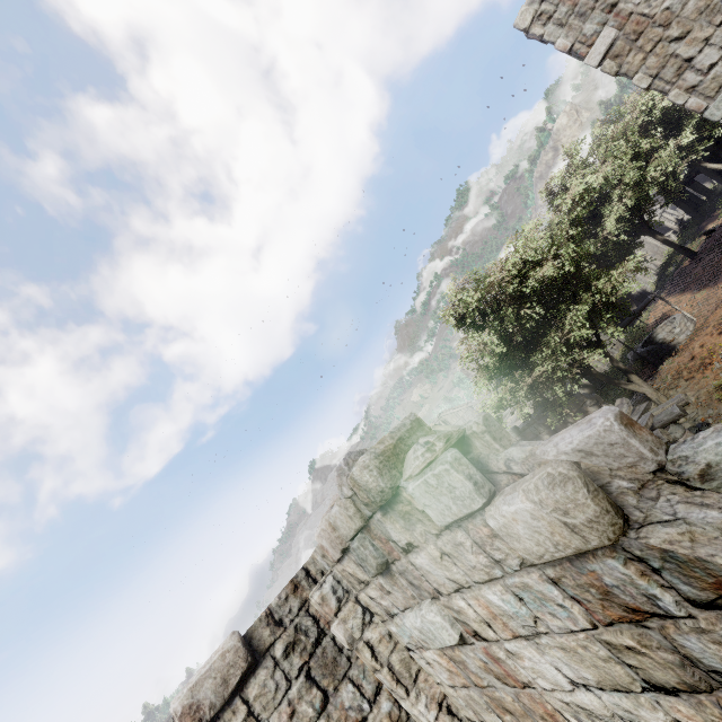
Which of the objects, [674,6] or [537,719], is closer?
[537,719]

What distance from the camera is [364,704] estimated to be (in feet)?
13.3

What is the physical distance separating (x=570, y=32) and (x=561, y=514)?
11940 mm

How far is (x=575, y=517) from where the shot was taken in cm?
178

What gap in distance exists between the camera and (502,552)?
2346mm

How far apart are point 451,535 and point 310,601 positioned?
287cm

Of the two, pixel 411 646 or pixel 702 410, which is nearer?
pixel 411 646

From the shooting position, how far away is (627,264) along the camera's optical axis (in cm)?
1212

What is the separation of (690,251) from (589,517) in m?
23.7

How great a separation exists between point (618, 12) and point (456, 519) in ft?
38.7

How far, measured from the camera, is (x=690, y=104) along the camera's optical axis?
8008 mm

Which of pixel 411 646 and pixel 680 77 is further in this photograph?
pixel 680 77

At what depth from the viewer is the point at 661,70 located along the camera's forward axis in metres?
8.11

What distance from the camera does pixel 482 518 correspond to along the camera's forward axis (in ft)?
7.65

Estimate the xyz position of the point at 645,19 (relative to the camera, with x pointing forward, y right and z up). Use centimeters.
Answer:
(794, 627, 751)

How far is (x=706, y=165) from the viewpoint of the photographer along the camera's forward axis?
2270 cm

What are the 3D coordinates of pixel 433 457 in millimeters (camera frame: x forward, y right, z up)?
(2529, 510, -676)

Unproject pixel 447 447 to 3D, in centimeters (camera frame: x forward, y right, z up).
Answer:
(259, 62, -62)

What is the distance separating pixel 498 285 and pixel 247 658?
10.0 m

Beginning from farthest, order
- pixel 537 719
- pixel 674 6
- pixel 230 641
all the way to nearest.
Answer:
pixel 674 6 → pixel 230 641 → pixel 537 719

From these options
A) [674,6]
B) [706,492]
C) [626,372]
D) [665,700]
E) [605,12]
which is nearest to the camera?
[706,492]

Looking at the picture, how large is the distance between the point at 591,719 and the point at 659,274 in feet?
131

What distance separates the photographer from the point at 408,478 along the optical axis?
276 centimetres
